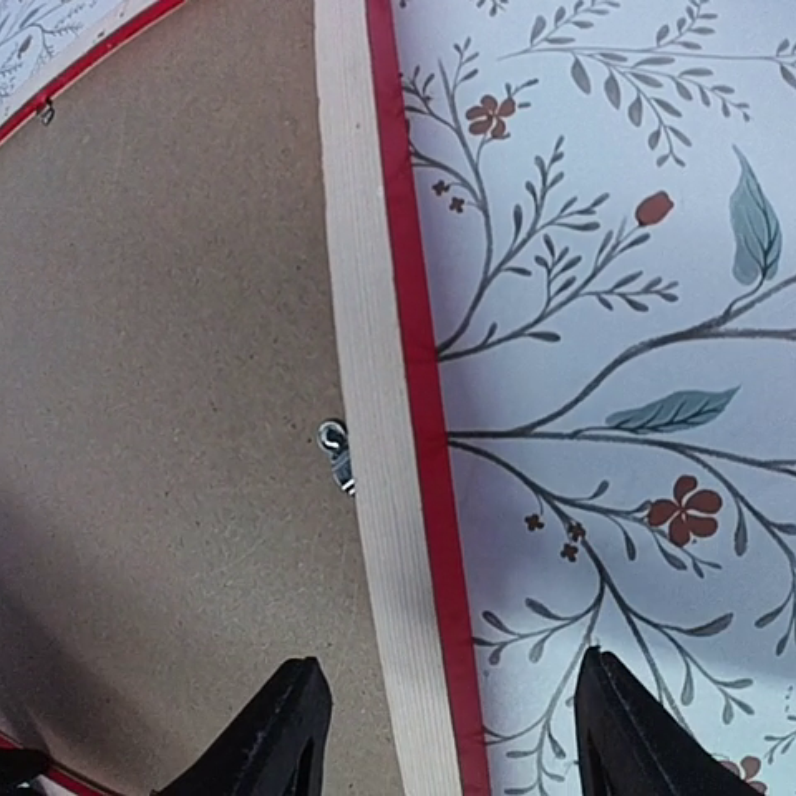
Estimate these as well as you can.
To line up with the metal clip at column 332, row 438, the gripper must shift left.
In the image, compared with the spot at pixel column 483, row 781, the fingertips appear higher.
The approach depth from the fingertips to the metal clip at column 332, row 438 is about 57 millimeters.
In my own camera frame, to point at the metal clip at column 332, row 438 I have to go up.
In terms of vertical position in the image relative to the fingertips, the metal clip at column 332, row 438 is further up.
